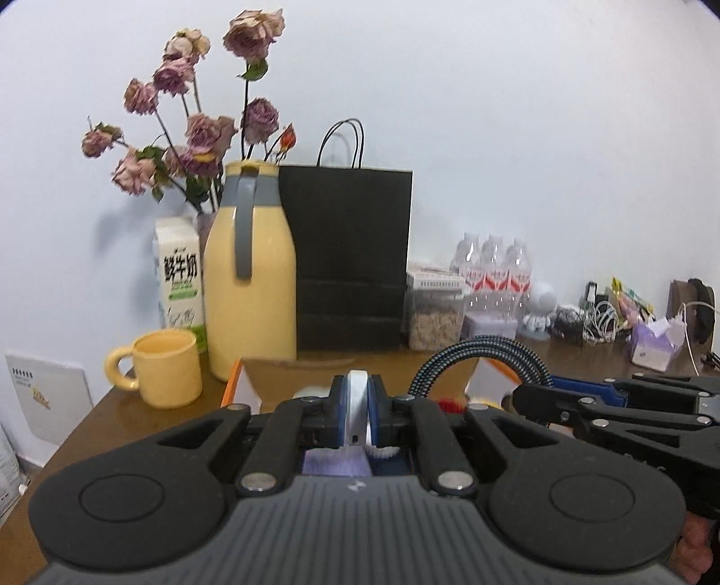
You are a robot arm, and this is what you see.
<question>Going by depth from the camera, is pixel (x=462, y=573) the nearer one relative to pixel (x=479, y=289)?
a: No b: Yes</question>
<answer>b: Yes</answer>
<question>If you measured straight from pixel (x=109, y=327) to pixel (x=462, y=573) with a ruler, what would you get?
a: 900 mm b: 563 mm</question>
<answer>a: 900 mm</answer>
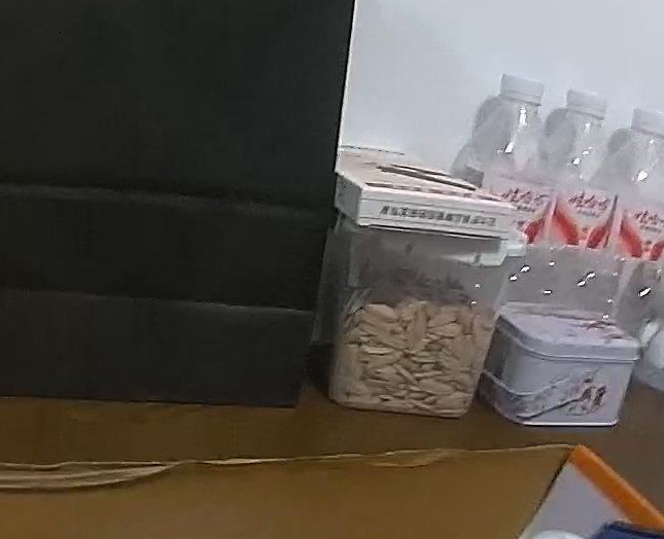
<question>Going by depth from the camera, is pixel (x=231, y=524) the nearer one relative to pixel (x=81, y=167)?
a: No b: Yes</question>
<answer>b: Yes</answer>
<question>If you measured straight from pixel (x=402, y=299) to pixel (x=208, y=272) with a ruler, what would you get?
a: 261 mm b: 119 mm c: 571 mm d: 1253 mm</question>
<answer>b: 119 mm</answer>
